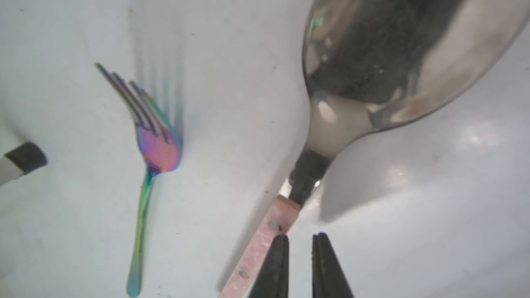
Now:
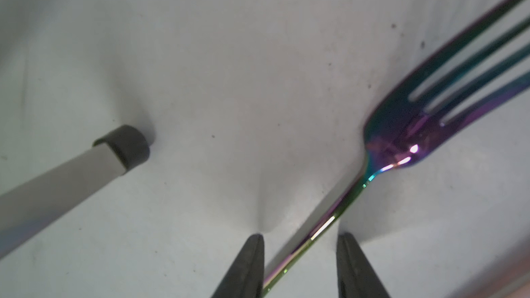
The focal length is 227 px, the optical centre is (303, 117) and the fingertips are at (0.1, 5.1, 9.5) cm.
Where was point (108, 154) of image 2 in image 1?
[7, 163]
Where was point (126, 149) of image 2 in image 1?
[21, 158]
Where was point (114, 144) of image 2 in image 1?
[12, 156]
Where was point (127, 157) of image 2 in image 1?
[23, 163]
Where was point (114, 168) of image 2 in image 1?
[12, 172]
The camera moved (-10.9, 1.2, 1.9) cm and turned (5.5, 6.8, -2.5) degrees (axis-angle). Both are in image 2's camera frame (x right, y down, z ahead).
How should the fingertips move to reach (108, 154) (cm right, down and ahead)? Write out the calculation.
In image 1: (7, 163)
Lens distortion: small
With the camera's turn undone = (7, 163) rotated by (-5.5, -6.8, 2.5) degrees = (-92, 181)
Disparity in x = -92 - 108 = -200 px
Pixels from centre = -92 - 303 = -395 px
Depth = (focal length · move right - pixels from centre · move ahead) / disparity = (227 · (-10.9) - (-395) · 1.9) / (-200) = (-2474.3 - (-750.5)) / (-200) = -1723.8 / (-200) = 8.6 cm
Right of the camera = (x - centre x) · depth / focal length = (108 - 303) · 8.6 / 227 = -7.4 cm
Down from the camera = (y - centre y) · depth / focal length = (154 - 117) · 8.6 / 227 = 1.4 cm
From the fingertips = (right, down, depth) - fingertips = (-7.4, 1.4, 8.6) - (0.1, 5.1, 9.5) = (-7.5, -3.7, -0.9) cm
Would closing now pinch that exact spot? no
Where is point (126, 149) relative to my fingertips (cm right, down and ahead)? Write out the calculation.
In image 1: (21, 158)
Lens distortion: small
With the camera's turn undone = (21, 158) rotated by (-5.5, -6.8, 2.5) degrees = (-70, 175)
Disparity in x = -70 - 126 = -196 px
Pixels from centre = -70 - 303 = -373 px
Depth = (focal length · move right - pixels from centre · move ahead) / disparity = (227 · (-10.9) - (-373) · 1.9) / (-196) = (-2474.3 - (-708.7)) / (-196) = -1765.6 / (-196) = 9.0 cm
Right of the camera = (x - centre x) · depth / focal length = (126 - 303) · 9.0 / 227 = -7.0 cm
Down from the camera = (y - centre y) · depth / focal length = (149 - 117) · 9.0 / 227 = 1.3 cm
From the fingertips = (right, down, depth) - fingertips = (-7.0, 1.3, 9.0) - (0.1, 5.1, 9.5) = (-7.1, -3.8, -0.5) cm
Would closing now pinch that exact spot? no
